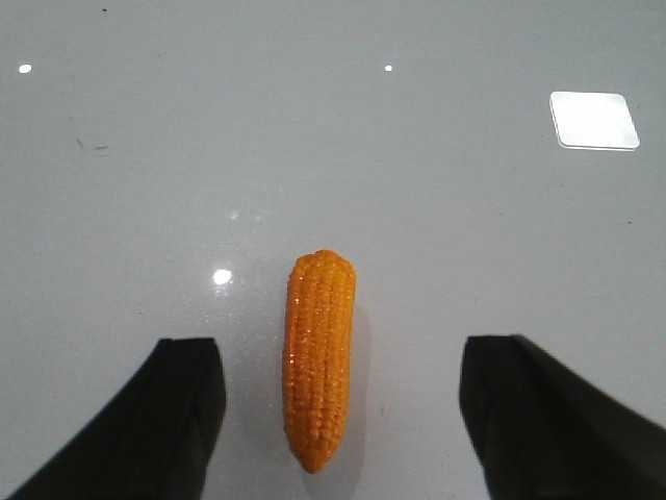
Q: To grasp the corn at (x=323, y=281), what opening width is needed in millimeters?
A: about 39 millimetres
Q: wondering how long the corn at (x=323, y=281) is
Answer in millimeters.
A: about 135 millimetres
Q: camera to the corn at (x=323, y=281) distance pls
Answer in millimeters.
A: about 329 millimetres
